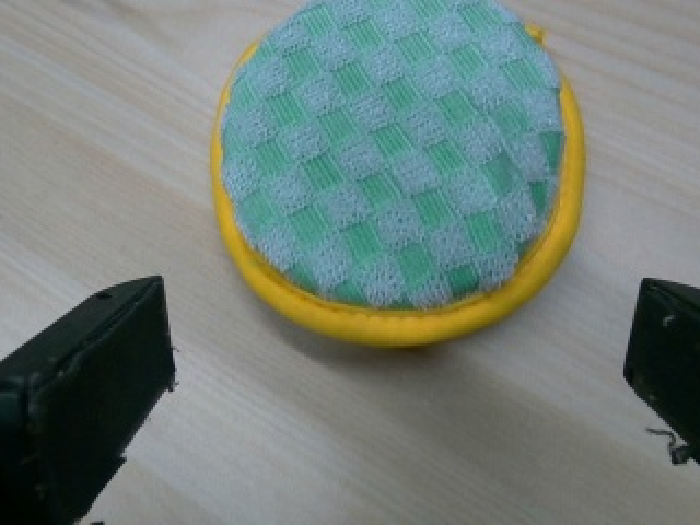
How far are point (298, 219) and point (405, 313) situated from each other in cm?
3.9

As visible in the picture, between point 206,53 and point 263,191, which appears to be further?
point 206,53

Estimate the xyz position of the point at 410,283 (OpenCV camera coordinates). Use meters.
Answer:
(0.016, 0.005, 0.126)

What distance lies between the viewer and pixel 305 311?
13.5 centimetres

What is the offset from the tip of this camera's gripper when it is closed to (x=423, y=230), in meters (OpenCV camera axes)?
(0.010, -0.015, 0.016)

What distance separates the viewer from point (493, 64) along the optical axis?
137mm

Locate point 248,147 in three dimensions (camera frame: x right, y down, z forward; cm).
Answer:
(-3.0, -3.4, 14.0)

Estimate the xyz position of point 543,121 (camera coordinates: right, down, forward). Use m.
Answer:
(0.053, -0.039, 0.129)

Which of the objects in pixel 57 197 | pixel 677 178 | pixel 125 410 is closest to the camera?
pixel 125 410

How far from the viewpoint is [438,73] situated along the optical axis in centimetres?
13.8

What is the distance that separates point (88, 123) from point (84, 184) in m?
0.026

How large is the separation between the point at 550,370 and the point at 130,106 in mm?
177

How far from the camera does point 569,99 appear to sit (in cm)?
14.8

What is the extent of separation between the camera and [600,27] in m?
0.171

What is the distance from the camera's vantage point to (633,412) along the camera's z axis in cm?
13.8

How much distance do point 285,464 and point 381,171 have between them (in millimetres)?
93

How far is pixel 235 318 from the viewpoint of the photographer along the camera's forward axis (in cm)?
15.8

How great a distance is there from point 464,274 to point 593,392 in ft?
0.191

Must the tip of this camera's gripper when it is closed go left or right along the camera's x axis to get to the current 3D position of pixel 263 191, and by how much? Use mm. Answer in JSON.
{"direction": "left", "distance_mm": 35}

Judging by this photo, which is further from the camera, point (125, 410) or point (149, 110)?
point (149, 110)

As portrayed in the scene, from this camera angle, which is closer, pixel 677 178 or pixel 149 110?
pixel 677 178

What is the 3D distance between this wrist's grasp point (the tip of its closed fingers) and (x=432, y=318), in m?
0.023

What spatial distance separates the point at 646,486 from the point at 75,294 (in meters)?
0.190

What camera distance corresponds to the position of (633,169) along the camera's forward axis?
157 mm

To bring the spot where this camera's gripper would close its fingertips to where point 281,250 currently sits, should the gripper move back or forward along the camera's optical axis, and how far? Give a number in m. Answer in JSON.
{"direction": "forward", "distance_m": 0.019}

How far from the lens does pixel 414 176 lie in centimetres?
13.1

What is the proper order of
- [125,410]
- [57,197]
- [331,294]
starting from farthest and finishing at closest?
[57,197], [331,294], [125,410]
